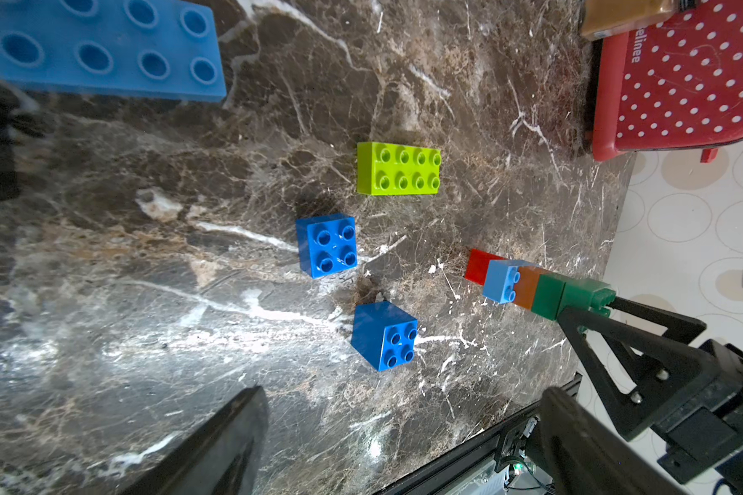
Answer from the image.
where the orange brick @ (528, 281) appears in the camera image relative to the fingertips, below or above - above
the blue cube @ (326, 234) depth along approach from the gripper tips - 9.0 cm
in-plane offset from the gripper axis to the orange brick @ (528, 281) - 10.9 cm right; 4.7 cm down
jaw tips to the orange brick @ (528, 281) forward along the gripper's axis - 13.6 cm
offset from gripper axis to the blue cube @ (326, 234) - 4.3 cm left; 1.6 cm up
